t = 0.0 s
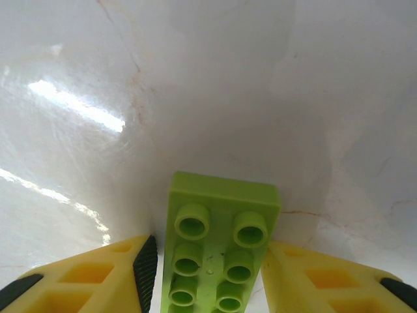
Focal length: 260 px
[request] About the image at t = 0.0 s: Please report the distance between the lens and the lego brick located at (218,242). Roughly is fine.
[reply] 0.08 meters.
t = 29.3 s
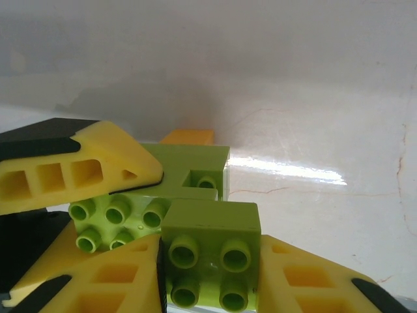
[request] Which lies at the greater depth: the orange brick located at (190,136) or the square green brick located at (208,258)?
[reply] The orange brick.
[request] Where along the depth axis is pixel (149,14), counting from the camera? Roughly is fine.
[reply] 0.17 meters.
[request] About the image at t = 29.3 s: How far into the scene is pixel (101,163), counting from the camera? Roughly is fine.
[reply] 0.10 meters.
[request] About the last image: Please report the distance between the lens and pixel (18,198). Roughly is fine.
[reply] 0.09 meters.
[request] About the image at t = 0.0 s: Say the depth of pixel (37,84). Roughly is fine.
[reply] 0.07 meters.
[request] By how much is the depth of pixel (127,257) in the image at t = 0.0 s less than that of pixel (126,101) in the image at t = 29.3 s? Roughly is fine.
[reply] 0.13 meters.
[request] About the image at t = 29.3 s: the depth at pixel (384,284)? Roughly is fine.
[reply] 0.22 meters.
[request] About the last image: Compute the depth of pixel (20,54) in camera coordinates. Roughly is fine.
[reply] 0.21 meters.
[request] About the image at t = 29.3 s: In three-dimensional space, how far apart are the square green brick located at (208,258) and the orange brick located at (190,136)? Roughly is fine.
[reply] 0.12 meters.
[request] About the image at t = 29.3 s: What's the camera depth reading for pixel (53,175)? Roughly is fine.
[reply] 0.09 meters.
